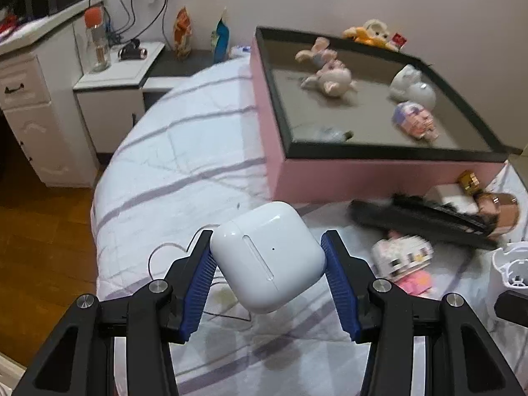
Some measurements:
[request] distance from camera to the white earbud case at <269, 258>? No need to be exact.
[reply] Maybe 10 cm.
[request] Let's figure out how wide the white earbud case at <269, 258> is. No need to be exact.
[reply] It's about 4 cm across.
